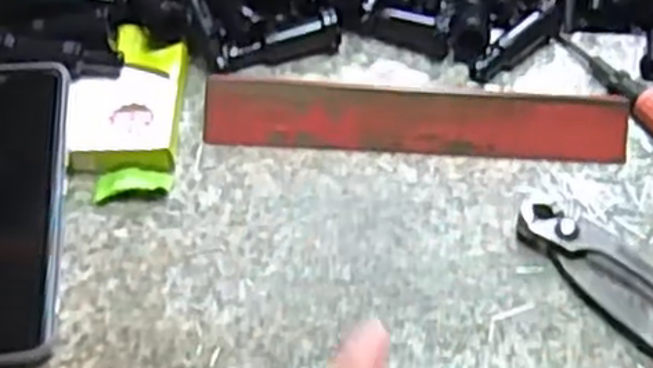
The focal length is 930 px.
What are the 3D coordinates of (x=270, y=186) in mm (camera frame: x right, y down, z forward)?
(-30, 1, 502)

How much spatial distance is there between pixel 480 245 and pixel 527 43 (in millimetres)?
143

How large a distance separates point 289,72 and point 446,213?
0.443 ft

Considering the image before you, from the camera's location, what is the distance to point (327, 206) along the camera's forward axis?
494 millimetres

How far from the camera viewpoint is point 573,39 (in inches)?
22.68

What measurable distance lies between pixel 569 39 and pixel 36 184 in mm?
326

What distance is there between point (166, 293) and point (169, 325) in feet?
0.057

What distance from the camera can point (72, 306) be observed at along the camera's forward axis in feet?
1.511

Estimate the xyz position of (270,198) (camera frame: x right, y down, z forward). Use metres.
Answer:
(-0.029, 0.007, 0.497)

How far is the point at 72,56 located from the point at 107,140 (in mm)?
55

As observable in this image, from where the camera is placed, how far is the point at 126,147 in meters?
0.496

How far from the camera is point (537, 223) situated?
18.39 inches

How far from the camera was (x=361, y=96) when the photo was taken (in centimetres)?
51.3

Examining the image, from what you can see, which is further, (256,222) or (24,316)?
(256,222)

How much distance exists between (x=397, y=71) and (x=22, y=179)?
220 millimetres

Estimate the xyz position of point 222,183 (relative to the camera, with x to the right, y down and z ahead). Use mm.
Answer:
(-55, -1, 503)

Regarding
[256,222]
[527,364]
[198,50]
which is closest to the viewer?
[527,364]

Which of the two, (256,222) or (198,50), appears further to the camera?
(198,50)

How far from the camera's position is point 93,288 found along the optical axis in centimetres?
46.7

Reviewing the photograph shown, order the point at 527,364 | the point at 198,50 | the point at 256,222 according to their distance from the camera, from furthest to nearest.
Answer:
the point at 198,50
the point at 256,222
the point at 527,364

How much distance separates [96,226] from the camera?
0.489 meters

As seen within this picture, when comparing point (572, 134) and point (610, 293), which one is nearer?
point (610, 293)

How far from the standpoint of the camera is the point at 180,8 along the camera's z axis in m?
0.522
